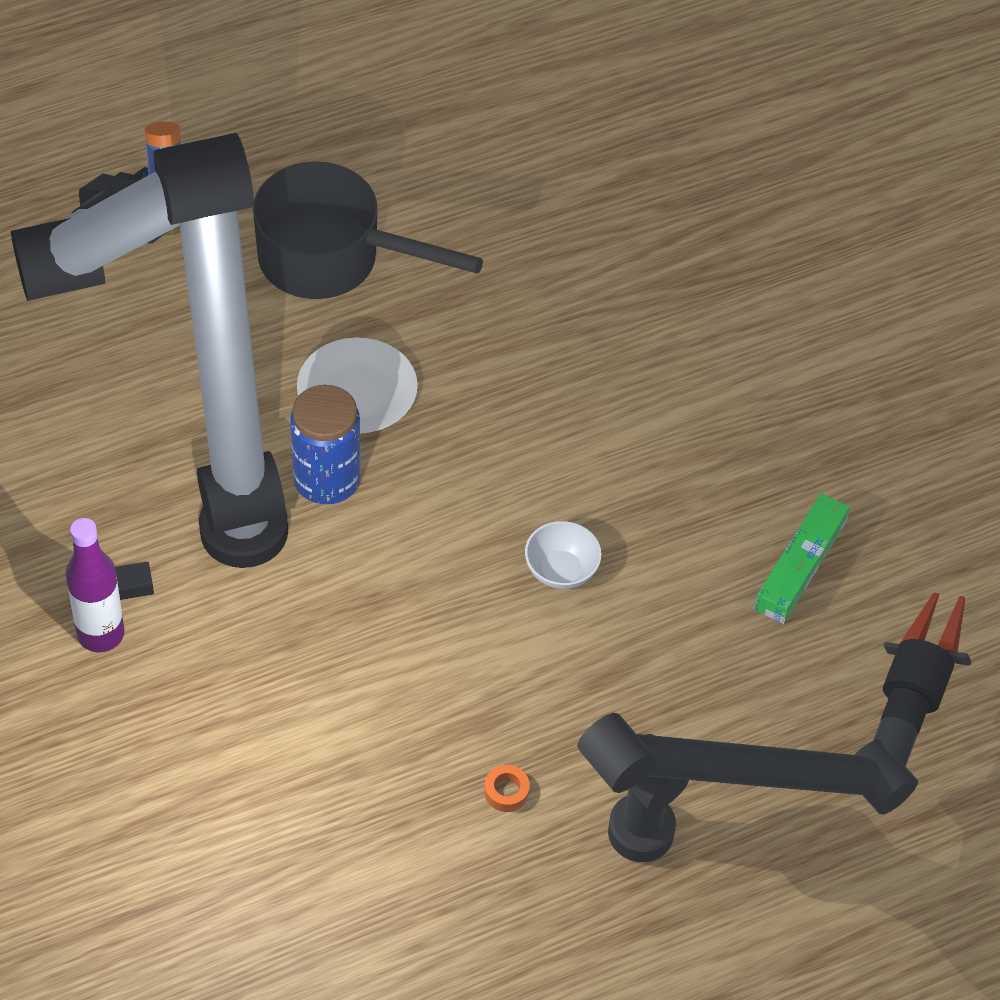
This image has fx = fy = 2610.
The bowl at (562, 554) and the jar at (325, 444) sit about 0.34 m from each other.
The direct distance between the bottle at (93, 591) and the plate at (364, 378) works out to 0.55 m.
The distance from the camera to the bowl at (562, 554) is 3.36 m.
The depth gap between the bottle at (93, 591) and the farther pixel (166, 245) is 0.49 m.
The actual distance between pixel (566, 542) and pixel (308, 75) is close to 0.90 m.
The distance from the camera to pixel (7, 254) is 3.62 m.
